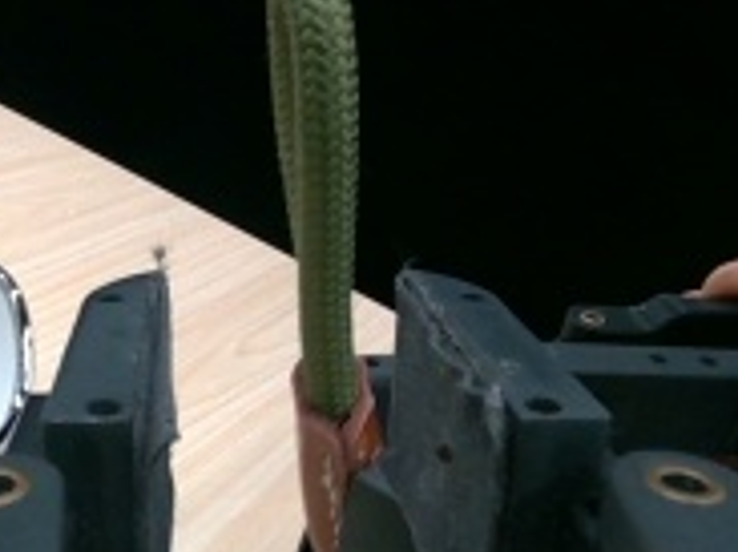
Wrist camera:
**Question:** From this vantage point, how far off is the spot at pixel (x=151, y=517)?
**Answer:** approximately 0.081 metres

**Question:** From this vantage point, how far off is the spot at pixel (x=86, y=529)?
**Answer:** approximately 0.074 metres

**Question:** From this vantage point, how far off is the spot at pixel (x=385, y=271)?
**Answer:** approximately 1.066 metres

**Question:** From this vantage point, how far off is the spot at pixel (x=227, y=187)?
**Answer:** approximately 1.138 metres

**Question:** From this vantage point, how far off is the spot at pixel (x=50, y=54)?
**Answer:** approximately 1.212 metres

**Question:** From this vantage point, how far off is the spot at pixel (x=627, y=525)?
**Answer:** approximately 0.072 metres

